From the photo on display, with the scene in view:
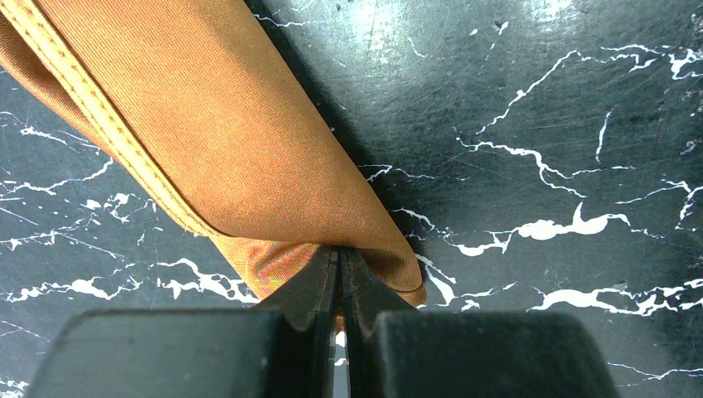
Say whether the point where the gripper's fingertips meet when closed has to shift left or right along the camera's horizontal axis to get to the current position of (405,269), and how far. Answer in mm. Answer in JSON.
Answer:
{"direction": "right", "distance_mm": 27}

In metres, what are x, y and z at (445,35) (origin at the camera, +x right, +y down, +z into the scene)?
(0.032, -0.054, 0.114)

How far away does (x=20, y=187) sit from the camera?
198 millimetres

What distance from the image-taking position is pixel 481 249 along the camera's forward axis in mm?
144

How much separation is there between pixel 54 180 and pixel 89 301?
8.6 centimetres

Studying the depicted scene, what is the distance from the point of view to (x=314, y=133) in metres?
0.12

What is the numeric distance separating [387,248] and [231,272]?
0.09m

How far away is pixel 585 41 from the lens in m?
0.11

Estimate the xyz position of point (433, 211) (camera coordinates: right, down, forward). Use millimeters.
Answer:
(35, 3, 142)

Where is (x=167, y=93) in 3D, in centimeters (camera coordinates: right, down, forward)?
(-4.8, -3.0, 9.6)

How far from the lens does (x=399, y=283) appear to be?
145 mm

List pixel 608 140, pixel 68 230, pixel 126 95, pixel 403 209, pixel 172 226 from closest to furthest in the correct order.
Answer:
pixel 126 95
pixel 608 140
pixel 403 209
pixel 172 226
pixel 68 230

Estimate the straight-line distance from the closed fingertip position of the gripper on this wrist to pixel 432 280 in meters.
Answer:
0.04

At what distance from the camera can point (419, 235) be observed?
0.485 ft

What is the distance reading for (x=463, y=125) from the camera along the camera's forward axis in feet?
0.41

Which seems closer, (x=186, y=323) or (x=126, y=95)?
(x=186, y=323)

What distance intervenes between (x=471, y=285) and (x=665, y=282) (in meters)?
0.07

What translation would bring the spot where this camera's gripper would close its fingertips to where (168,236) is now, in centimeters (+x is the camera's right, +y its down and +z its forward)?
(-8.9, 0.0, 3.6)

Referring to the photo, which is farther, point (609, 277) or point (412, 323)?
point (609, 277)

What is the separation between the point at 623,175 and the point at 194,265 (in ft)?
0.63

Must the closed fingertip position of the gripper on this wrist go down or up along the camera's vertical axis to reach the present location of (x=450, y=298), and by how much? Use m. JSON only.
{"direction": "down", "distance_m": 0.025}

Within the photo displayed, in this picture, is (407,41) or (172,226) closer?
(407,41)

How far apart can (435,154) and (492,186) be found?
24mm

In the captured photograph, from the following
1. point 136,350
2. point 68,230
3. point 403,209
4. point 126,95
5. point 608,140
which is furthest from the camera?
point 68,230

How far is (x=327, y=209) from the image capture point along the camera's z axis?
4.69 inches

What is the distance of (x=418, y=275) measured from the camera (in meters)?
0.15
